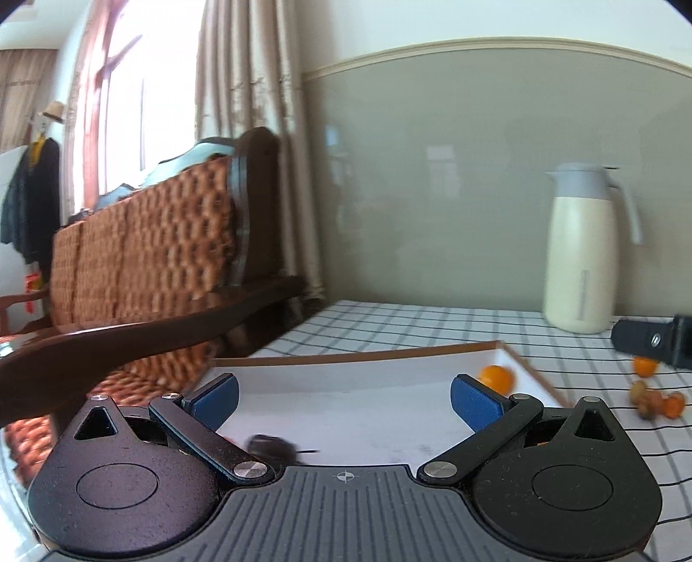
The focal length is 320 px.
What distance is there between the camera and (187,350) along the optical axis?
620 mm

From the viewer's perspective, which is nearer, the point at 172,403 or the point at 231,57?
the point at 172,403

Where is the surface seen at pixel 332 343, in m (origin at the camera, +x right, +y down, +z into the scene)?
(-0.020, 0.068, 0.487)

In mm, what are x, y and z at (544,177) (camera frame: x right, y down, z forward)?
(376, -231, 497)

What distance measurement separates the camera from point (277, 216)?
2.242 ft

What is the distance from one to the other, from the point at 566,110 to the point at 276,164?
0.63 metres

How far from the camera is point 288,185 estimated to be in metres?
0.68

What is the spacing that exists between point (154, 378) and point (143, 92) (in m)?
1.28

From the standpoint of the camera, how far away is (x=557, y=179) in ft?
1.35

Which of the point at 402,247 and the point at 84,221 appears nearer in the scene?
the point at 402,247

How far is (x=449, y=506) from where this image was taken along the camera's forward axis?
49 mm

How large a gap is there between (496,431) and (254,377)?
0.30 metres

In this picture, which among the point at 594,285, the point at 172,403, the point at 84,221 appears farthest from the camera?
the point at 84,221

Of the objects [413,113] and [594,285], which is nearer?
[594,285]

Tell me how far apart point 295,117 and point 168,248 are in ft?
1.37

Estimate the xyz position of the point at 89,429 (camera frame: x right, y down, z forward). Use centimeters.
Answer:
(-7.4, 3.8, 6.6)

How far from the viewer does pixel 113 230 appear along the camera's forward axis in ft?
2.74

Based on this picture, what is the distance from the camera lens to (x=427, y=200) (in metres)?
0.61

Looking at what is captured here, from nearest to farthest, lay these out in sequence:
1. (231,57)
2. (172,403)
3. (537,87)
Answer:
(172,403) < (537,87) < (231,57)

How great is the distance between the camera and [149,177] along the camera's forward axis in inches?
31.02

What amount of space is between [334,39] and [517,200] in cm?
58.2

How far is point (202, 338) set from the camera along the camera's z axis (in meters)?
0.44

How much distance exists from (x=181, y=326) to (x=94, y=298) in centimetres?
80.8
